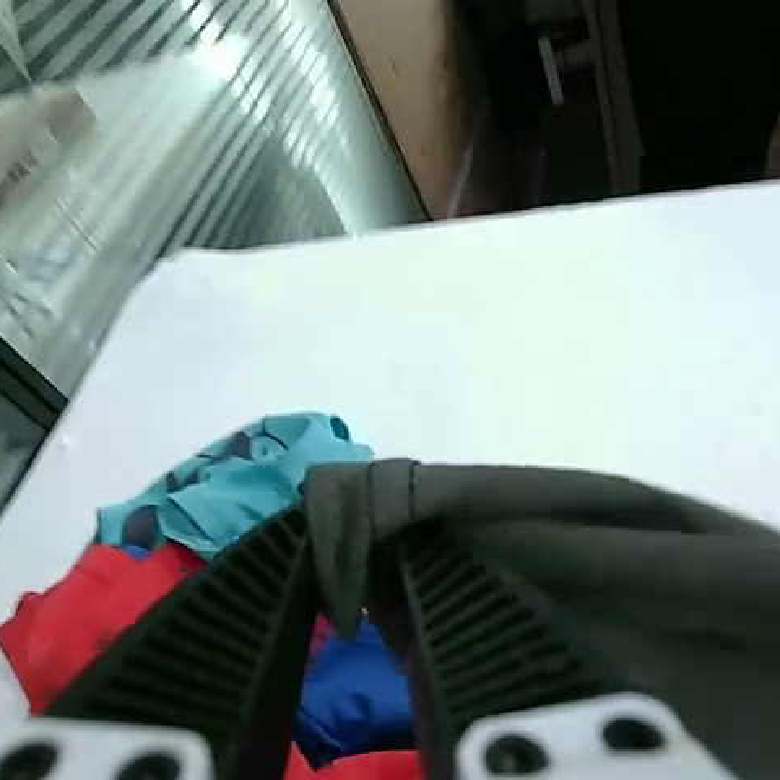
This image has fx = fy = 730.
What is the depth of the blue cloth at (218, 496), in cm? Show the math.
Actual size ≈ 13.8 cm
Edges: (136, 544), (344, 424)
Apparent size = √((344 - 136)² + (544 - 424)²) = 240 px
Distance from the camera = focal length · actual size / apparent size = 730 · 13.8 / 240 = 42.0 cm
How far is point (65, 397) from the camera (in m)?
0.669
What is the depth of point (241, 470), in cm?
41.3
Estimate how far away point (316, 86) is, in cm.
111.8
